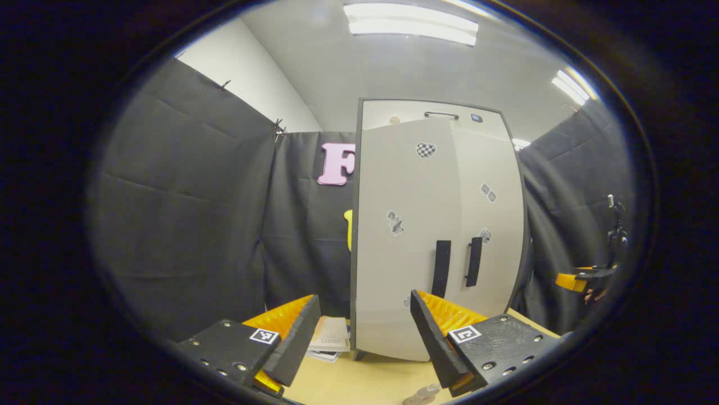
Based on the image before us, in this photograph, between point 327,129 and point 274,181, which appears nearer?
point 274,181

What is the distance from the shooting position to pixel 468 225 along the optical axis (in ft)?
1.29

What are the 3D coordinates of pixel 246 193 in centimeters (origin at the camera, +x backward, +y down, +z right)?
(-88.7, -8.2, -65.3)

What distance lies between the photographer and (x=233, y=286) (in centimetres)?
66.8

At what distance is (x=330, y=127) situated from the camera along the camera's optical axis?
9.685 ft

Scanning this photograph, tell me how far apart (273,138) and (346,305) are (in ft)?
4.54

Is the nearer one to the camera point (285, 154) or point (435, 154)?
point (435, 154)

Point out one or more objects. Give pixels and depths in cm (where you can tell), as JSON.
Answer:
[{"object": "table", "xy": [359, 382]}, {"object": "cabinet", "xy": [438, 225], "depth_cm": 39.8}]

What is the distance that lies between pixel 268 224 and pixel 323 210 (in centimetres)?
36.0

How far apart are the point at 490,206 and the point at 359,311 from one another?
49.0 centimetres

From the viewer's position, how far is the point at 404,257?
40.9 cm

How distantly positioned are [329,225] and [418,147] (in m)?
0.73

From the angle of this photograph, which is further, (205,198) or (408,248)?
(205,198)

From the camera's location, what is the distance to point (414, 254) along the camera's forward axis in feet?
1.32

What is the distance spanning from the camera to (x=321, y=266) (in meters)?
0.95

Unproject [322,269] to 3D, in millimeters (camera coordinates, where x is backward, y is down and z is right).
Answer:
(-948, 413, -212)

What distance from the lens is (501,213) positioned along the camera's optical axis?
0.39 metres

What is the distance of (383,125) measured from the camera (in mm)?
520
